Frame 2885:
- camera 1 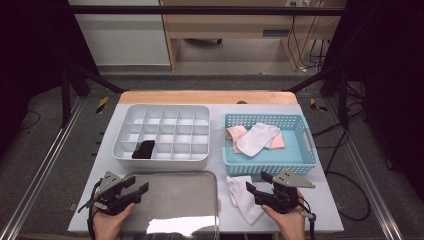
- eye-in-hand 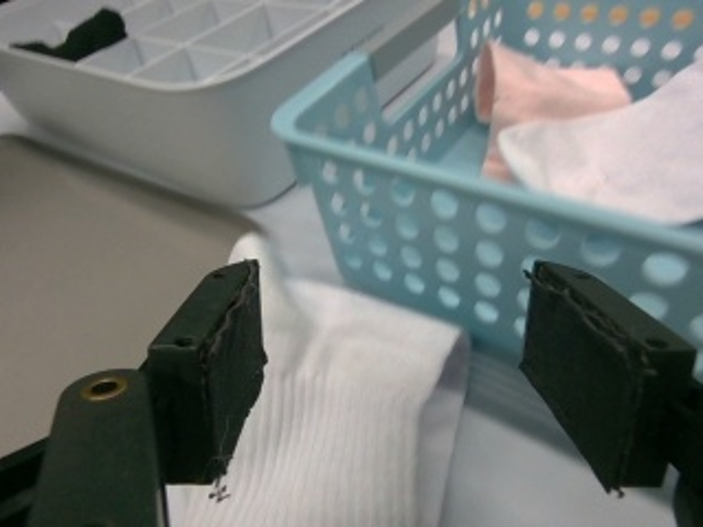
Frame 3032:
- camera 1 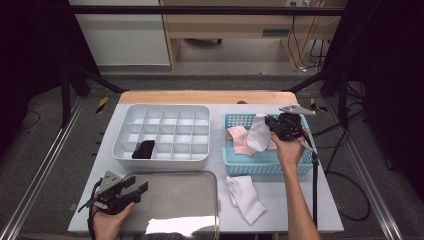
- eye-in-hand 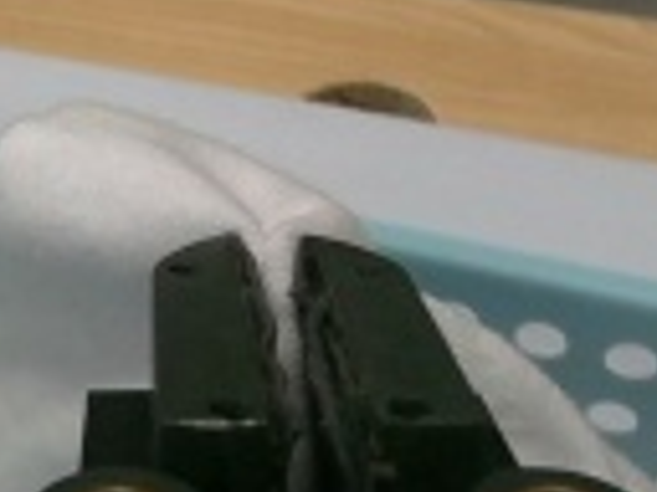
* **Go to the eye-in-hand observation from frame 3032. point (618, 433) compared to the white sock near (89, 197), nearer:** The white sock near (89, 197).
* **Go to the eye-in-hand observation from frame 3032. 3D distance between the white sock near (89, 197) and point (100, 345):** 0.6 inches.
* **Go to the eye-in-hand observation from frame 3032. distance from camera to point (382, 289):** 3.8 inches.
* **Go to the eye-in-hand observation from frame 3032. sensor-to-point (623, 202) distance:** 12.9 inches.
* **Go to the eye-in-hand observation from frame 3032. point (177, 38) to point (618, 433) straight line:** 9.9 inches.
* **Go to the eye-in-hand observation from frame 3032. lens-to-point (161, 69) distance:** 15.6 inches.
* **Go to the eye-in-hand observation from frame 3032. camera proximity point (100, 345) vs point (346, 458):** Point (346, 458).
